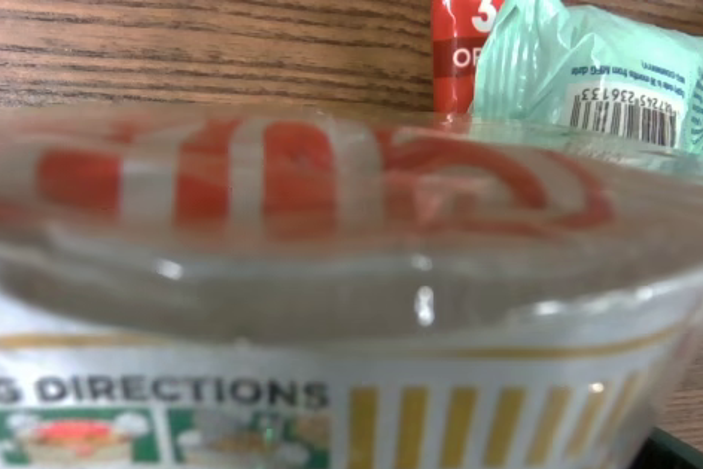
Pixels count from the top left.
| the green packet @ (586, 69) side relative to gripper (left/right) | Right. |
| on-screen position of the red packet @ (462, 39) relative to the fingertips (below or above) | Above. |
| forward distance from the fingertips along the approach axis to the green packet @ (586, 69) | 3.1 centimetres. |
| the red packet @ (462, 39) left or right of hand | Right. |
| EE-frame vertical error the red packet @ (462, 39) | 7.1 centimetres up. |
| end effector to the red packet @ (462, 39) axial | 4.6 centimetres. |
